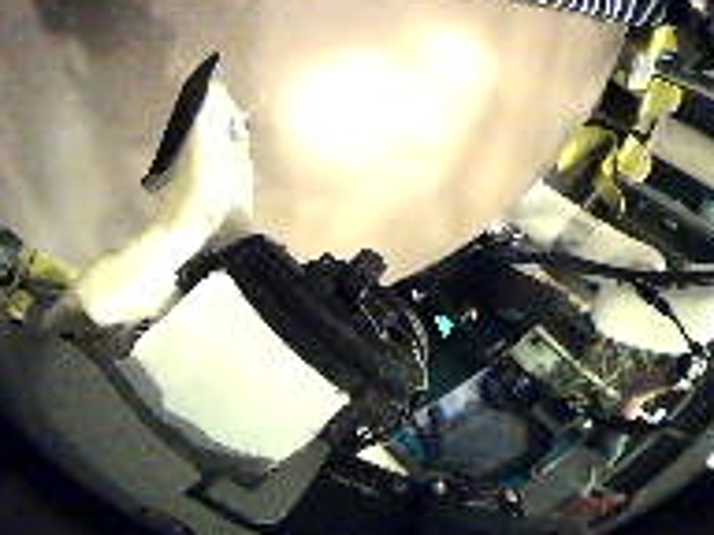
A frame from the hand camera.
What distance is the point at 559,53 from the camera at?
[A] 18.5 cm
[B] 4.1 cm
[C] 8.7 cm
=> [A] 18.5 cm
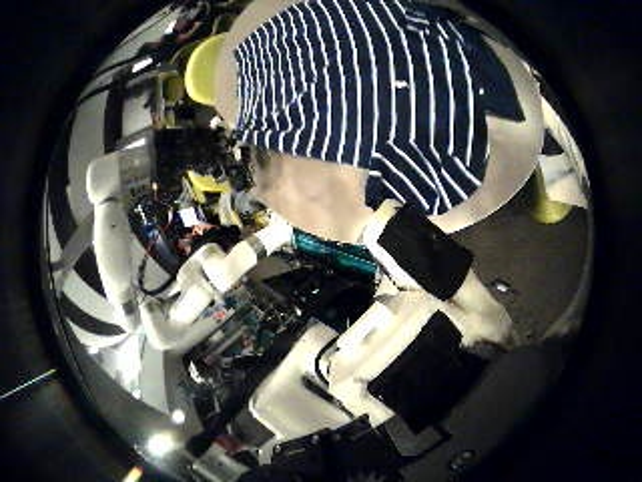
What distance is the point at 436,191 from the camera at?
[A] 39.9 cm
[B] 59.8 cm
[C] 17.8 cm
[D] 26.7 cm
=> [C] 17.8 cm
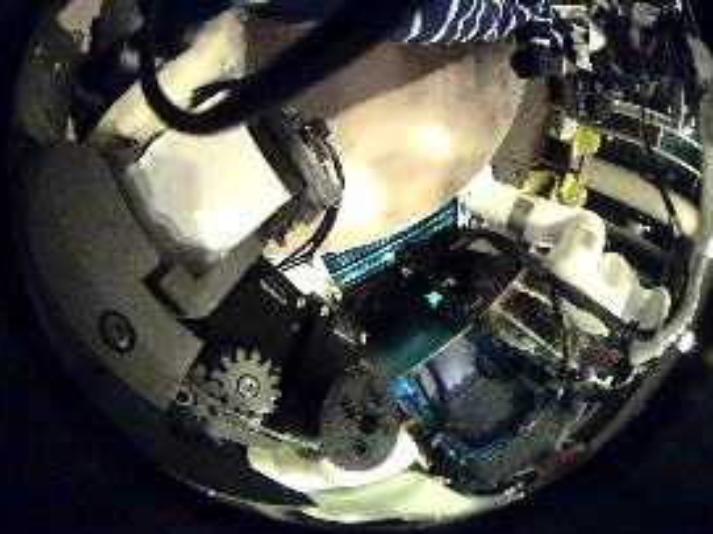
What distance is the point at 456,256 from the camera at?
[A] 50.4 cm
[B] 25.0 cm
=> [A] 50.4 cm
